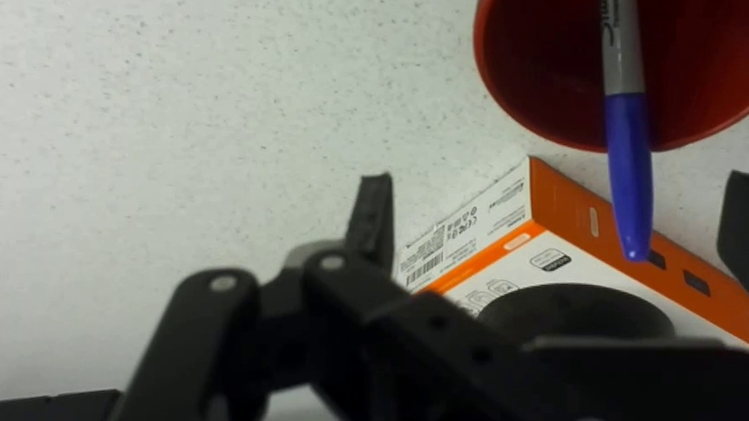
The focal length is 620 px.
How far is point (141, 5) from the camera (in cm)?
29.6
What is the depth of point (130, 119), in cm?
35.6
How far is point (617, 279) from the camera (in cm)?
32.5
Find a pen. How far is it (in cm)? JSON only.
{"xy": [630, 178], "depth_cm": 18.5}
